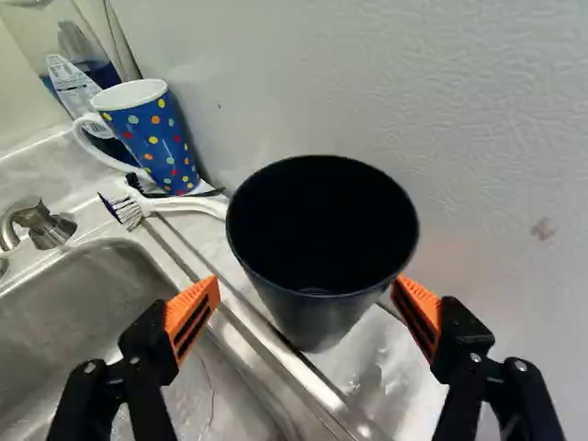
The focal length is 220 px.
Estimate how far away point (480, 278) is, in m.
0.14
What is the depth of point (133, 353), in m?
0.10
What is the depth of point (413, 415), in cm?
18.5
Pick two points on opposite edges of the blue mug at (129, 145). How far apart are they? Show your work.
Actual size ≈ 12.3 cm
Endpoints: (97, 157), (181, 128)
Size in the image = √((181 − 97)² + (157 − 128)²) = 89 px
